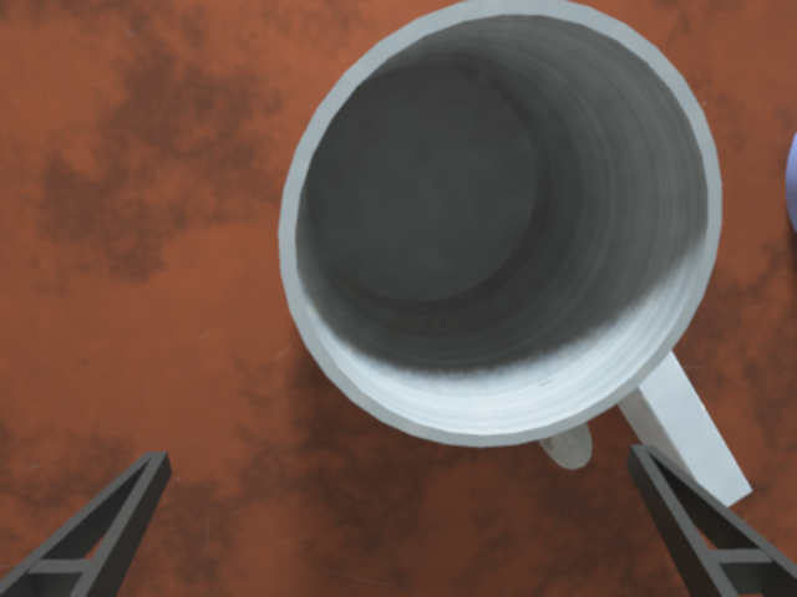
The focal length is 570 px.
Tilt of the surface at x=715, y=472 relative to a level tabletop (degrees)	0
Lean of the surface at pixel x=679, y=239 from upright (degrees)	0
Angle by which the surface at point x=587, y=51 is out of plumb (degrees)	0
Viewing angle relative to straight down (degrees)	19
